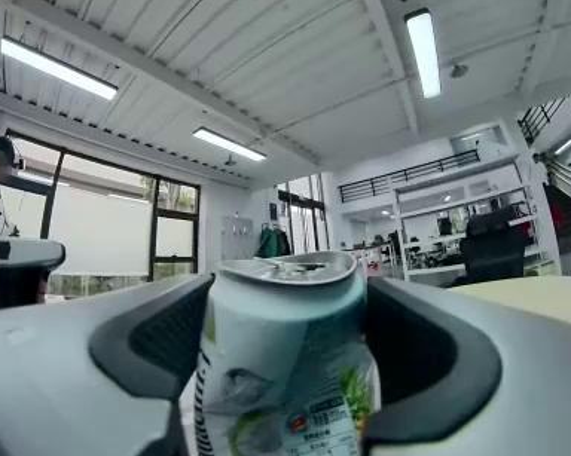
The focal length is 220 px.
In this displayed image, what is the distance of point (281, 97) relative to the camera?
2.37 meters

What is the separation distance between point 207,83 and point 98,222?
9.366 feet

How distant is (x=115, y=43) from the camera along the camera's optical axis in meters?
1.26

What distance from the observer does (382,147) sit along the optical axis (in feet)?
11.67

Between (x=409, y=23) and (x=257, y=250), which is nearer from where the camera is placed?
(x=409, y=23)

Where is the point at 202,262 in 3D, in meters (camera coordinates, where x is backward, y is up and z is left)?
(-4.426, -0.713, 1.623)

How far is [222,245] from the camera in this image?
4.05 m

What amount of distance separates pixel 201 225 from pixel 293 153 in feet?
7.78

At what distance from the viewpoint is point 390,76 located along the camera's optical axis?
2026 mm

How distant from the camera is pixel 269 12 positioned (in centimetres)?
124.9

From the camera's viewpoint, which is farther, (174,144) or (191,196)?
(191,196)

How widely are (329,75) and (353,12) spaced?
785mm

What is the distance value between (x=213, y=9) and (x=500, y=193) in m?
3.74

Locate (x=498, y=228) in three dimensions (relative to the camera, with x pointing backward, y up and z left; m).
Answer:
(-1.298, -0.091, -1.559)

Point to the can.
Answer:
(283,385)

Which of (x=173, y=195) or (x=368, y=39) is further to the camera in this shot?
(x=173, y=195)

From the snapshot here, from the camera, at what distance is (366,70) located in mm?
1947

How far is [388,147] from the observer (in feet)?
11.48
